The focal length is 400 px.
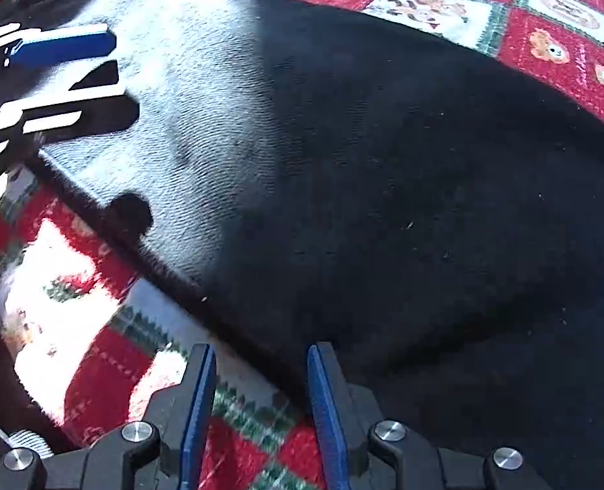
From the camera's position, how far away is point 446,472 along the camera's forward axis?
0.215ft

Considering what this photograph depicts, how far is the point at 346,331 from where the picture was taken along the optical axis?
11.3 cm

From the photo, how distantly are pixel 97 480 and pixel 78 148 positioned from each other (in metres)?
0.151

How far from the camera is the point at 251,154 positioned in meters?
0.142

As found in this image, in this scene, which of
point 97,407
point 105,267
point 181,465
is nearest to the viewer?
point 181,465

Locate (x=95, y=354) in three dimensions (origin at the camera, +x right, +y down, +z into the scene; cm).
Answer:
(-7.8, 4.2, 13.4)

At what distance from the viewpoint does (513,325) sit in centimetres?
10.5

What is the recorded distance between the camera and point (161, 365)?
0.129m

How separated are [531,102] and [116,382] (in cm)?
19.4

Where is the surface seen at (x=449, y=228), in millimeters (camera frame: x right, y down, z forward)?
(47, -5, 120)

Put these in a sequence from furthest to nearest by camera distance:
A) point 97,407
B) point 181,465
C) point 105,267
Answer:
1. point 105,267
2. point 97,407
3. point 181,465

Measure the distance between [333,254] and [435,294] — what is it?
1.32 inches

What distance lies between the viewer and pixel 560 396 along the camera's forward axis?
9.4 cm

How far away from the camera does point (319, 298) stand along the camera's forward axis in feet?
0.387

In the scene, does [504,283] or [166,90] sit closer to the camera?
[504,283]

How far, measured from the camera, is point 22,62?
0.155m

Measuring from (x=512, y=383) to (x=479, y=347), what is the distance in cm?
1.5

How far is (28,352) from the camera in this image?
5.47 inches

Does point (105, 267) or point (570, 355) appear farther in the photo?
point (105, 267)

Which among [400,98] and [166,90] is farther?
[166,90]

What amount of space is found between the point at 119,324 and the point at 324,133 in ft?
0.342

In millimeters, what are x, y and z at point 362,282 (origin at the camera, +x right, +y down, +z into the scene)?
(18, 11, 118)

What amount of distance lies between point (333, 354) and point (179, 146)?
0.100 metres
